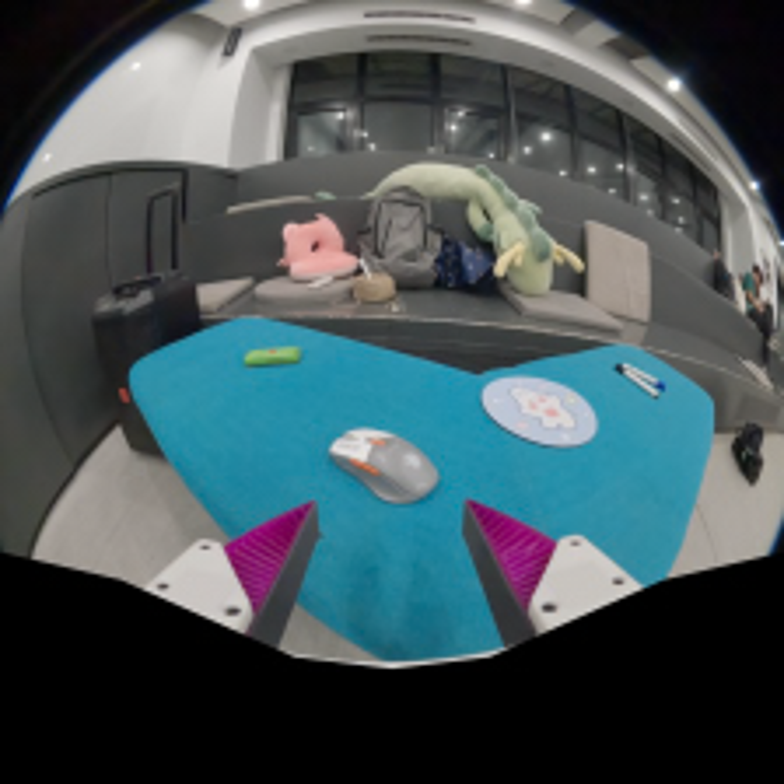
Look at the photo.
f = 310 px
Exceeds 8.1cm in width: the grey mouse?
No
Find the depth of the black suitcase at (141,316). Reply in plain English.
The camera is 58.9cm from the black suitcase at (141,316).
What is the distance between the camera and the grey mouse? Reply in plain English.
Estimated at 30.4cm.
